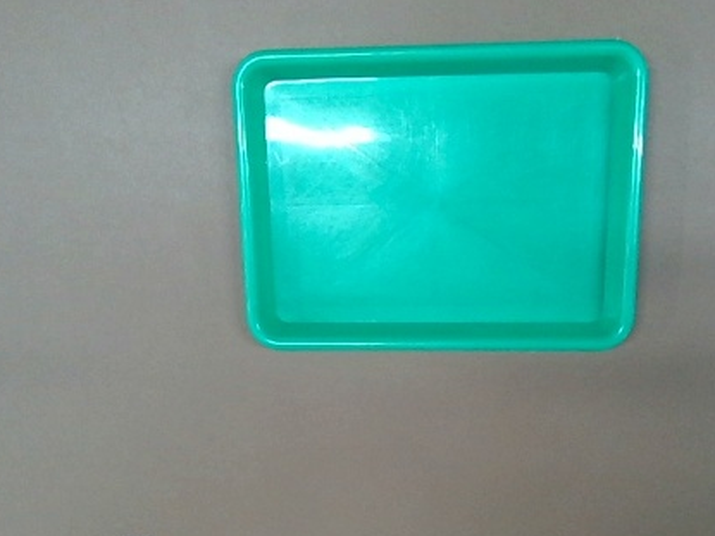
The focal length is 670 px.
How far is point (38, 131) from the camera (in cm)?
59.4
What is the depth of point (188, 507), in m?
0.67
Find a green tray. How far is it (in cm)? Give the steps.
Location: (443, 193)
Edges: (242, 194), (640, 194)
Apparent size = 640 − 242 = 398 px
True size ≈ 33.6 cm
Distance = focal length × true size ÷ apparent size = 670 × 33.6 ÷ 398 = 56.6 cm
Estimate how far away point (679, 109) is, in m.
0.55
